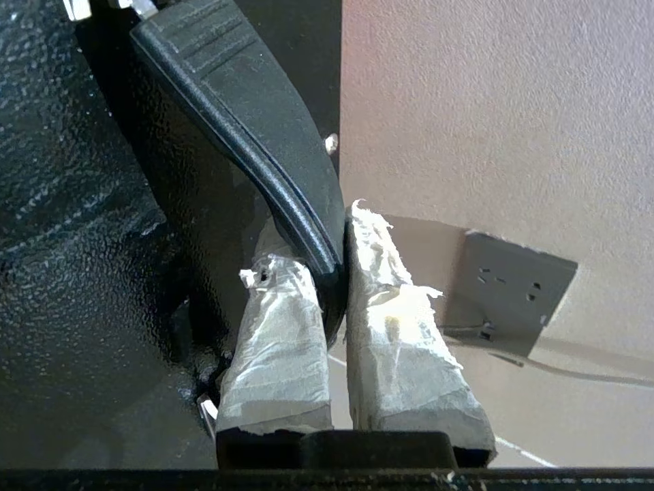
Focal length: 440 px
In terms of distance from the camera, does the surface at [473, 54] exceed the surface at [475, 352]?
No.
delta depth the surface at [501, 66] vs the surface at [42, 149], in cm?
21.7
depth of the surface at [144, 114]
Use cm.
10.7
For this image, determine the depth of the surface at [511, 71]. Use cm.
30.4
